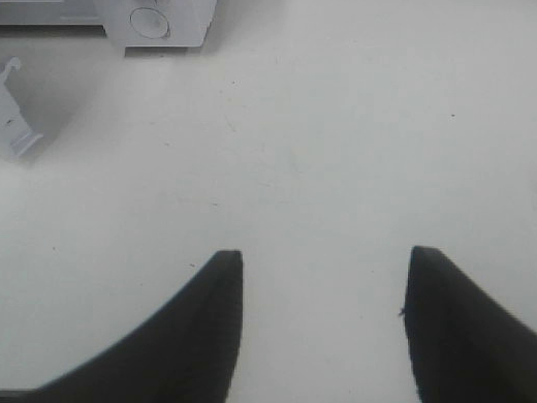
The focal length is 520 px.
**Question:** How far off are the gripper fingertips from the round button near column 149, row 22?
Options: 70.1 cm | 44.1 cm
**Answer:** 44.1 cm

